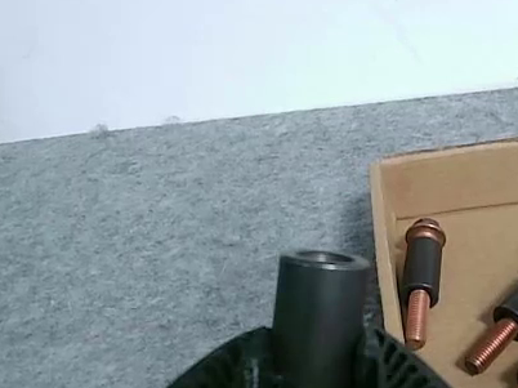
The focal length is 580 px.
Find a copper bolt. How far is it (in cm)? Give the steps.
Location: (423, 263)
Edges: (403, 283), (438, 285)
Size in the image = √((438 − 403)² + (285 − 283)²) = 35 px
Real size ≈ 1.6 cm
Depth = focal length × real size ÷ size in the image = 580 × 1.6 ÷ 35 = 26.5 cm
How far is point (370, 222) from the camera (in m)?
0.331
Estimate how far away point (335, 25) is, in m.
0.415
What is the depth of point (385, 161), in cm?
30.5
